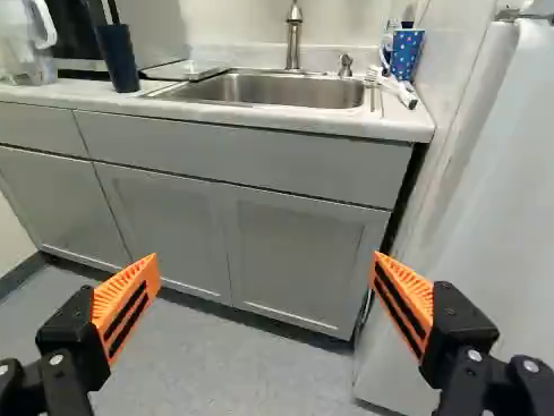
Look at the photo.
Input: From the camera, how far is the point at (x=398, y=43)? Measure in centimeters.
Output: Roughly 85 centimeters.
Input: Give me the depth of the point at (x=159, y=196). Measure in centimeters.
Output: Roughly 86 centimeters.
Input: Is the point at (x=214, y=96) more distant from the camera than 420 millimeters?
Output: Yes.
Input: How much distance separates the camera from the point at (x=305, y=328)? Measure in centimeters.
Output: Roughly 110 centimeters.
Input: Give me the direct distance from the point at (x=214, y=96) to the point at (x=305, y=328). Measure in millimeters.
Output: Roughly 974 millimeters.
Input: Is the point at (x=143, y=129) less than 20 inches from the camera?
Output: No.
